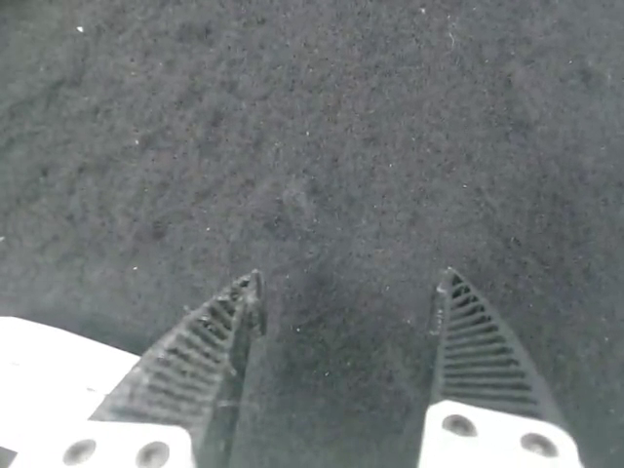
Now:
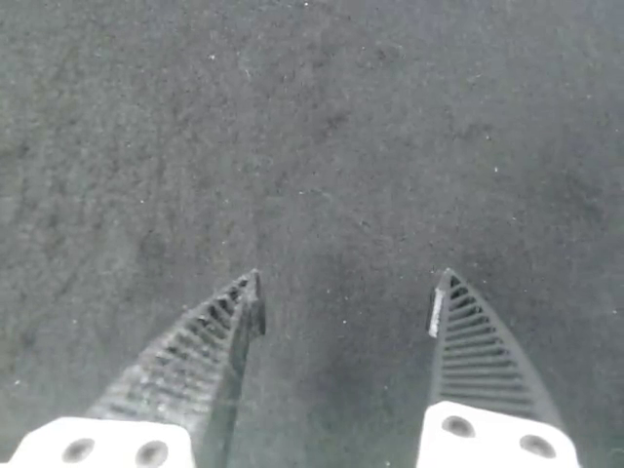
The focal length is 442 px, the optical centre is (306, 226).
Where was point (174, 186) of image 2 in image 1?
[343, 131]
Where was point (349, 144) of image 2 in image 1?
[526, 157]
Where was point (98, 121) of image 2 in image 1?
[289, 32]
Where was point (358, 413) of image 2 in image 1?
hidden
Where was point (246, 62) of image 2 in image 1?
[453, 30]
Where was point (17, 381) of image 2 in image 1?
[134, 267]
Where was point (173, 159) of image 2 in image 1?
[351, 102]
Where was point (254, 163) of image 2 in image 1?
[429, 139]
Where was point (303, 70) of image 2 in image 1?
[507, 62]
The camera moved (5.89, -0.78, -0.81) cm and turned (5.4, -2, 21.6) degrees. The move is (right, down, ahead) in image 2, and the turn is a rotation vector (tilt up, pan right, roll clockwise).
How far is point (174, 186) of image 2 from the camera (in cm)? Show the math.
In image 1: (343, 131)
Lens distortion: small
With the camera's turn undone = (343, 131) rotated by (-5.4, 2, -21.6) degrees = (328, 163)
Disparity in x = 328 - 174 = 154 px
Pixels from centre = 328 - 306 = 22 px
Depth = (focal length × move right - pixels from centre × move ahead) / disparity = (442 × 5.89 - 22 × (-0.81)) / 154 = (2603.38 - (-17.82)) / 154 = 2621.2 / 154 = 17.0 cm
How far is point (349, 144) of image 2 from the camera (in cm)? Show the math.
In image 1: (526, 157)
Lens distortion: small
With the camera's turn undone = (526, 157) rotated by (-5.4, 2, -21.6) degrees = (508, 119)
Disparity in x = 508 - 349 = 159 px
Pixels from centre = 508 - 306 = 202 px
Depth = (focal length × move right - pixels from centre × move ahead) / disparity = (442 × 5.89 - 202 × (-0.81)) / 159 = (2603.38 - (-163.62)) / 159 = 2767 / 159 = 17.4 cm
